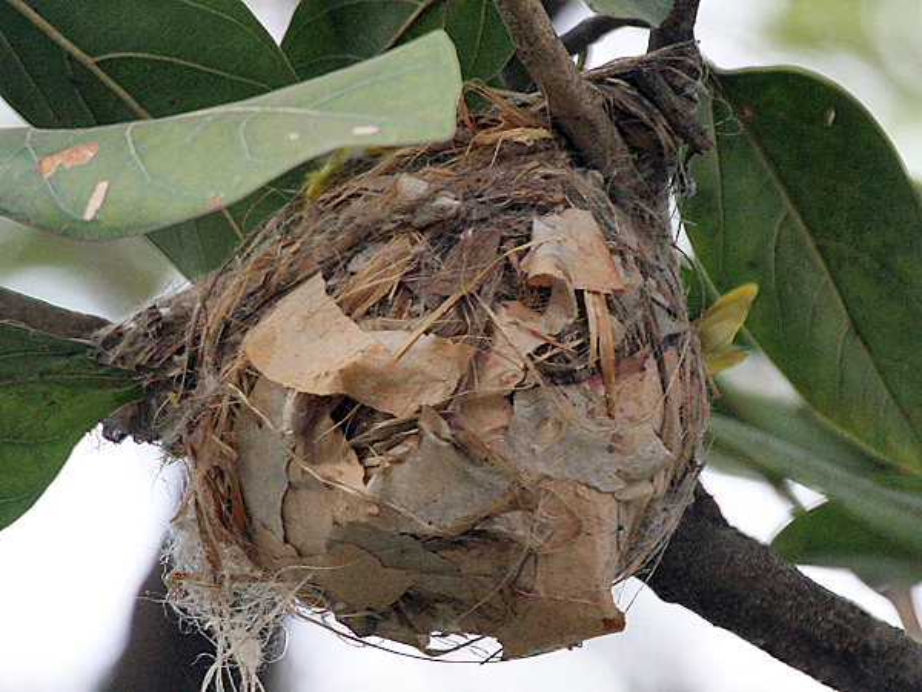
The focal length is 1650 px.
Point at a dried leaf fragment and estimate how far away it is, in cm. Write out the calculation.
Pixel: (351, 355)
Edges: (251, 329), (457, 383)
Size in the image = √((457 - 251)² + (383 - 329)²) = 213 px
Actual size ≈ 3.2 cm
Depth = focal length · actual size / size in the image = 1650 · 3.2 / 213 = 24.8 cm
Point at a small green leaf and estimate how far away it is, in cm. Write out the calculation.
Pixel: (724, 328)
Edges: (707, 371), (744, 283)
Size in the image = √((744 - 707)² + (371 - 283)²) = 95 px
Actual size ≈ 1.8 cm
Depth = focal length · actual size / size in the image = 1650 · 1.8 / 95 = 31.3 cm
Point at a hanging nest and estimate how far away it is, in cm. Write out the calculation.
Pixel: (429, 403)
Edges: (175, 523), (678, 279)
Size in the image = √((678 - 175)² + (523 - 279)²) = 559 px
Actual size ≈ 8.9 cm
Depth = focal length · actual size / size in the image = 1650 · 8.9 / 559 = 26.3 cm
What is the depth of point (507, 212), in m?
0.275
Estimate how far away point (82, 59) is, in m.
0.306
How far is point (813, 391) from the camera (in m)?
0.360
